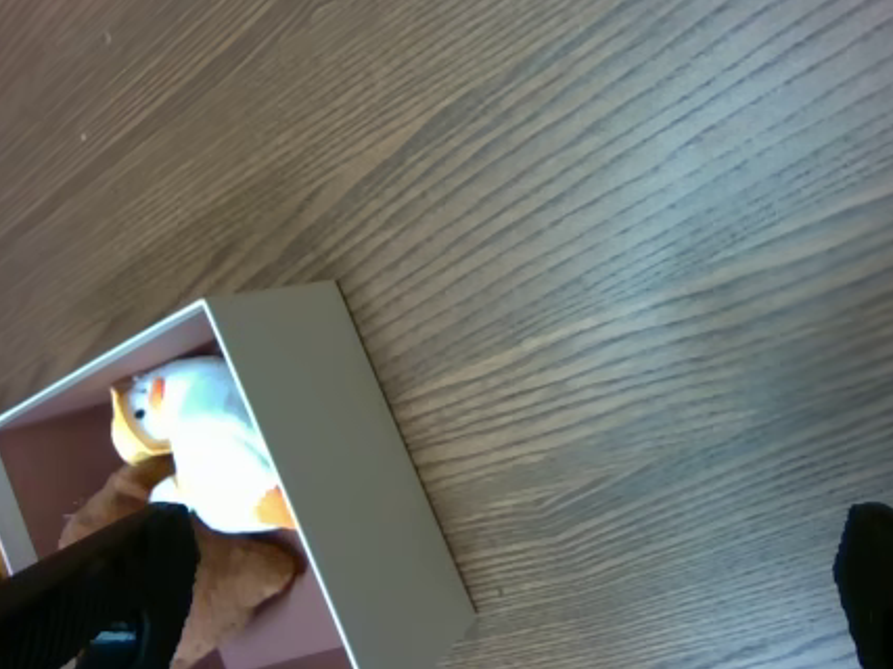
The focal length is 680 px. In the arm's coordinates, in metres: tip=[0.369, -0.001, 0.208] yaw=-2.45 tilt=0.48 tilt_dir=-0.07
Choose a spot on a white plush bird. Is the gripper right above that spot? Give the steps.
White plush bird: at (180, 410)
Where the gripper would land: (683, 326)
Error right in the picture ≈ -0.236 m
Error up in the picture ≈ -0.048 m
Picture right, in the arm's axes = (cos(yaw), sin(yaw)) = (cos(-2.45), sin(-2.45)) = (-0.770, -0.638)
Picture up, in the arm's axes = (-sin(yaw), cos(yaw)) = (0.638, -0.770)
Move = error right · picture right + error up · picture up = -0.236 · (-0.770, -0.638) + (-0.048) · (0.638, -0.770) = (0.151, 0.188) m
Goal = tip + move = (0.369, -0.001) + (0.151, 0.188) = (0.520, 0.187) m
Distance to move = √(0.151² + 0.188²) = 0.241 m
Lined up (within 0.02 m)? 0.241 ≥ 0.02, so no
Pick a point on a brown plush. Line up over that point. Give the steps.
Brown plush: at (249, 567)
Where the gripper would land: (683, 326)
Error right in the picture ≈ -0.219 m
Error up in the picture ≈ -0.139 m
Picture right, in the arm's axes = (cos(yaw), sin(yaw)) = (cos(-2.45), sin(-2.45)) = (-0.770, -0.638)
Picture up, in the arm's axes = (-sin(yaw), cos(yaw)) = (0.638, -0.770)
Move = error right · picture right + error up · picture up = -0.219 · (-0.770, -0.638) + (-0.139) · (0.638, -0.770) = (0.080, 0.247) m
Goal = tip + move = (0.369, -0.001) + (0.080, 0.247) = (0.449, 0.246) m
Distance to move = √(0.080² + 0.247²) = 0.260 m
Lined up before the move (within 0.02 m)? 0.260 ≥ 0.02, so no
